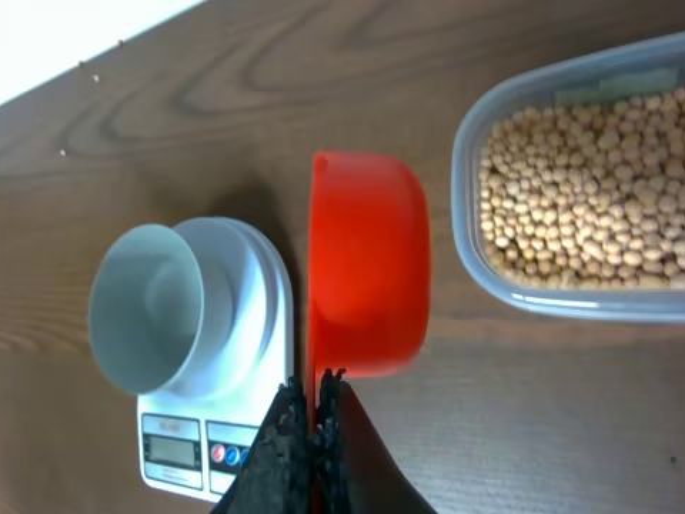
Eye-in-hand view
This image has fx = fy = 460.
The depth of pixel (79, 309) is 48 cm.
Between pixel (259, 112) and pixel (24, 349), the one more in the foreground is pixel (259, 112).
The camera depth at pixel (608, 77) is 23 cm.
In the comparison between pixel (146, 266) and pixel (210, 50), the closer to the camera is pixel (146, 266).
Measured from the camera, pixel (112, 59) is 52 cm away.
The real-world distance between pixel (146, 266) and pixel (608, 77) is approximately 32 cm.
